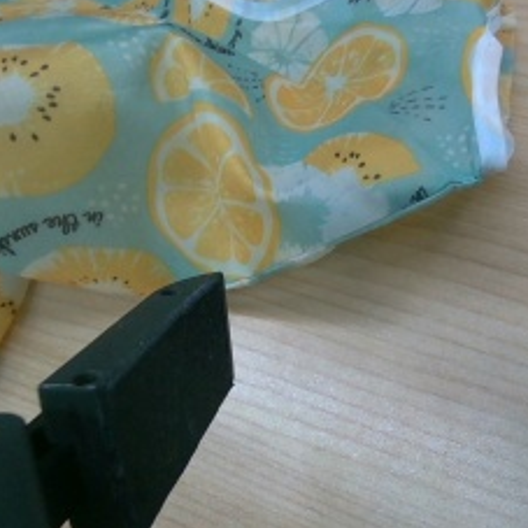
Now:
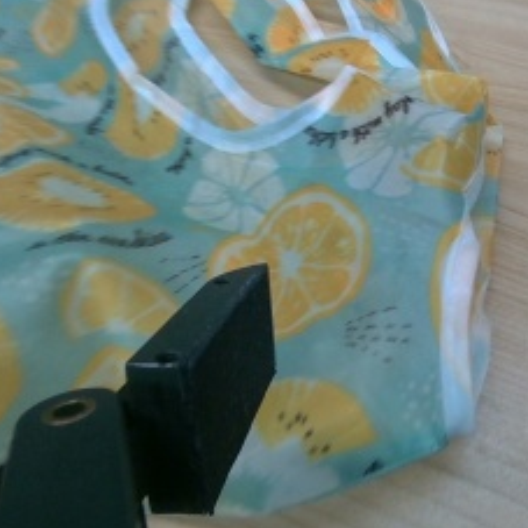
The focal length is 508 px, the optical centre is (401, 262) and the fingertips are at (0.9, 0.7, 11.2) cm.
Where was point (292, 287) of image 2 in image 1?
[339, 94]
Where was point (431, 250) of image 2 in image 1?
[461, 44]
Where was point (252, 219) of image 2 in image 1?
[299, 71]
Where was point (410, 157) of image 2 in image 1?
out of view
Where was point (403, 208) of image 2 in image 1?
[435, 18]
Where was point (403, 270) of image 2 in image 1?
[437, 62]
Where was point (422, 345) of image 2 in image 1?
[456, 109]
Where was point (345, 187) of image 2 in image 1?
[383, 18]
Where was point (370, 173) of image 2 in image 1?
[405, 4]
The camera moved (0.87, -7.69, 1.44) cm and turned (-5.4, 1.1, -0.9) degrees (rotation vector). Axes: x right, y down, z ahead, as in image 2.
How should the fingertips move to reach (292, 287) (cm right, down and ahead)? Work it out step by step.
Match in image 1: (339, 94)
Lens distortion: small
With the camera's turn undone = (339, 94) rotated by (5.4, -1.1, 0.9) degrees = (330, 37)
Parallax in y = 37 - 287 = -250 px
Pixels from centre = 37 - 262 = -225 px
Depth = (focal length * move down - pixels from centre * move ahead) / parallax = (508 * (-7.69) - (-225) * 1.44) / (-250) = (-3906.52 - (-324)) / (-250) = -3582.52 / (-250) = 14.3 cm
Right of the camera = (x - centre x) * depth / focal length = (292 - 401) * 14.3 / 508 = -3.1 cm
Down from the camera = (y - centre y) * depth / focal length = (287 - 262) * 14.3 / 508 = 0.7 cm
Offset = (right, down, depth) - fingertips = (-3.1, 0.7, 14.3) - (0.9, 0.7, 11.2) = (-4.0, 0.0, 3.1) cm
Between the fingers? no
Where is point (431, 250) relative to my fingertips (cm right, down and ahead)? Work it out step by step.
Match in image 1: (461, 44)
Lens distortion: small
With the camera's turn undone = (461, 44) rotated by (5.4, -1.1, 0.9) degrees = (458, -14)
Parallax in y = -14 - 250 = -264 px
Pixels from centre = -14 - 262 = -276 px
Depth = (focal length * move down - pixels from centre * move ahead) / parallax = (508 * (-7.69) - (-276) * 1.44) / (-264) = (-3906.52 - (-397.44)) / (-264) = -3509.08 / (-264) = 13.3 cm
Right of the camera = (x - centre x) * depth / focal length = (431 - 401) * 13.3 / 508 = 0.8 cm
Down from the camera = (y - centre y) * depth / focal length = (250 - 262) * 13.3 / 508 = -0.3 cm
Offset = (right, down, depth) - fingertips = (0.8, -0.3, 13.3) - (0.9, 0.7, 11.2) = (-0.1, -1.0, 2.1) cm
Between the fingers? no
